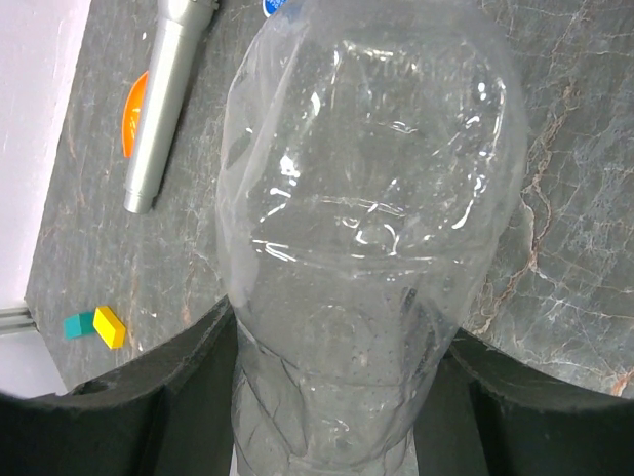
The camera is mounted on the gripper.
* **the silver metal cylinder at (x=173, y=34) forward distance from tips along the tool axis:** 28 cm
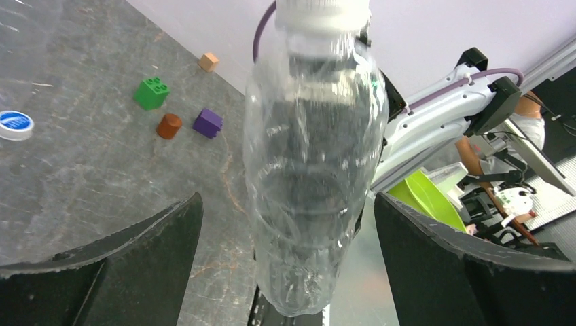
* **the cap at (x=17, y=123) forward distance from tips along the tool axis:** 15 cm
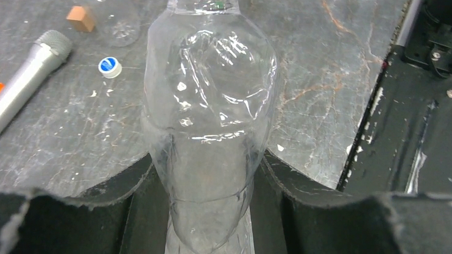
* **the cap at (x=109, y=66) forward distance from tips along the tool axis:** 22 cm
